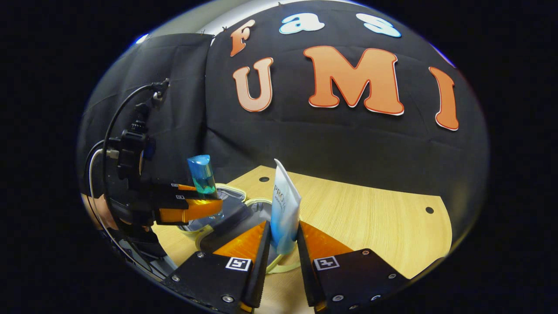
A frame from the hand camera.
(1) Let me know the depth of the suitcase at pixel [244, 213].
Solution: around 40.3 cm
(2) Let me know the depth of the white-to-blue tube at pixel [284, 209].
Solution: around 10.5 cm
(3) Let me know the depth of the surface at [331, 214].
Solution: around 43.5 cm
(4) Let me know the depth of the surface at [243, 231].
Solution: around 35.4 cm
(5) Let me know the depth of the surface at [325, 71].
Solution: around 38.5 cm
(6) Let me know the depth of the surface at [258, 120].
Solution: around 66.1 cm
